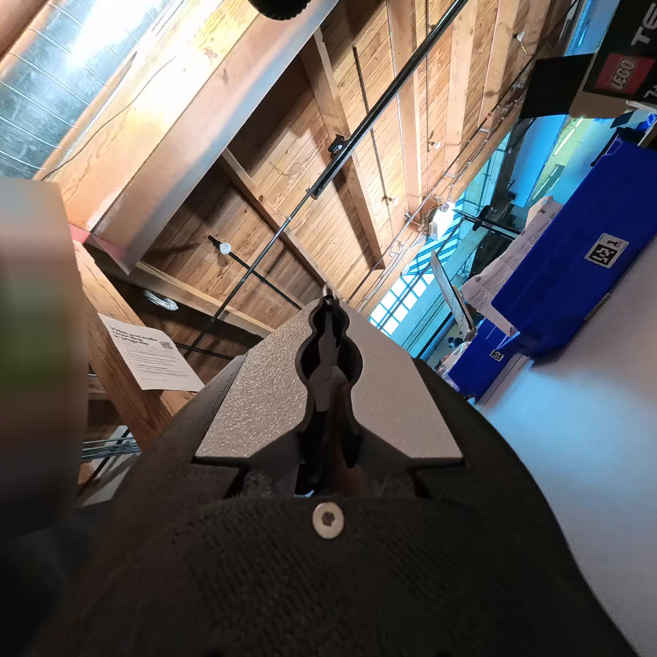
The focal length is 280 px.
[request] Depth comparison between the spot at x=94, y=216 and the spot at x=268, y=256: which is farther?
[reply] the spot at x=268, y=256
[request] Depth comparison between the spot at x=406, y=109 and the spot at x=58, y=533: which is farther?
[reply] the spot at x=406, y=109
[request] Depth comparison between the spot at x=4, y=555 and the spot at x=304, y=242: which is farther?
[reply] the spot at x=304, y=242
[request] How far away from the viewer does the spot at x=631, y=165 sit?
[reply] 0.36 meters, roughly.
